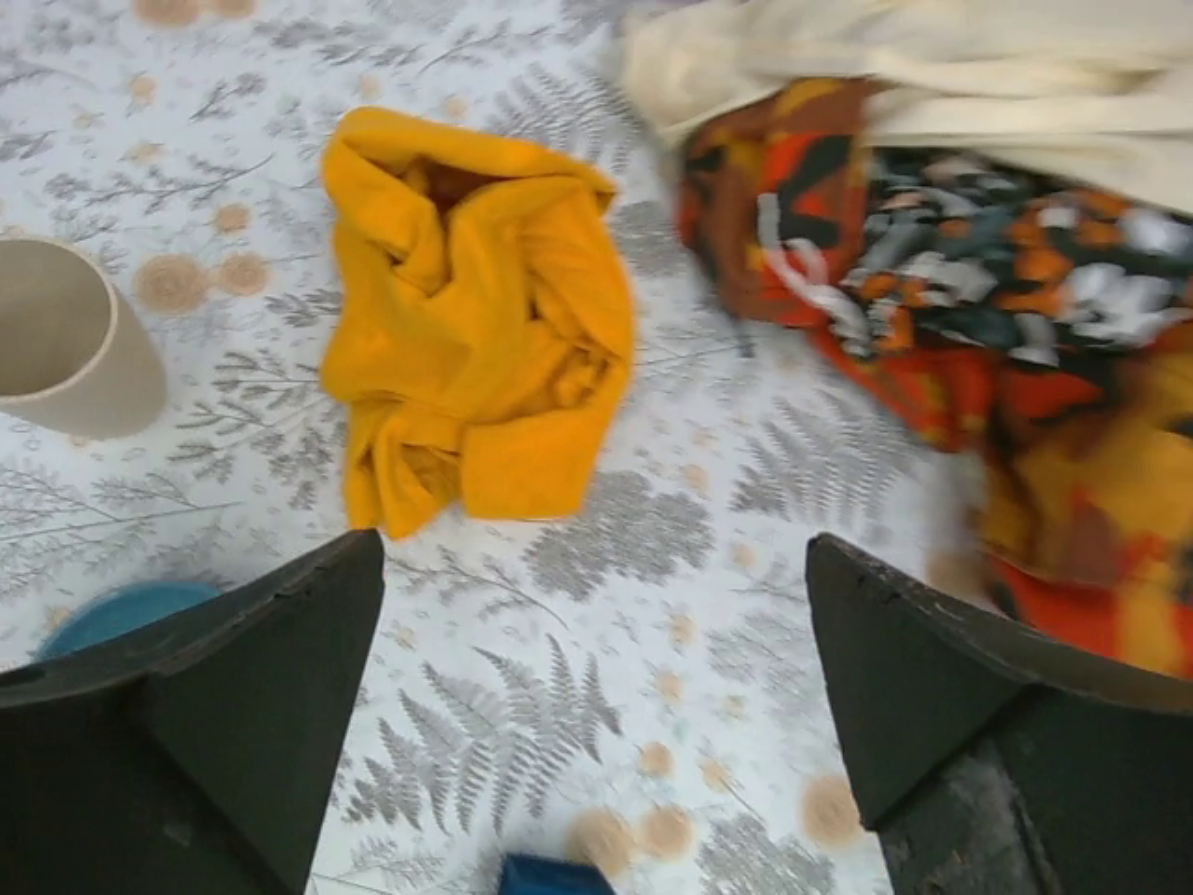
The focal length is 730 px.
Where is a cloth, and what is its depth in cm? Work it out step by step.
Location: (481, 345)
Endpoints: (475, 516), (479, 135)
Size in the image = √((479 - 475)² + (516 - 135)²) = 381 px
Actual size ≈ 20.0 cm
Distance from the camera = focal length × actual size / size in the image = 730 × 20.0 / 381 = 38.3 cm
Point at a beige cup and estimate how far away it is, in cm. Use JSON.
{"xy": [88, 371], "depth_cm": 30.6}
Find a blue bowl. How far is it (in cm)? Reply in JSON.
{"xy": [131, 606], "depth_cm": 35.5}
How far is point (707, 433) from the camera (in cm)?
48.1
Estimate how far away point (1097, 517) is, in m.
0.39
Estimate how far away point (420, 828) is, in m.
0.39
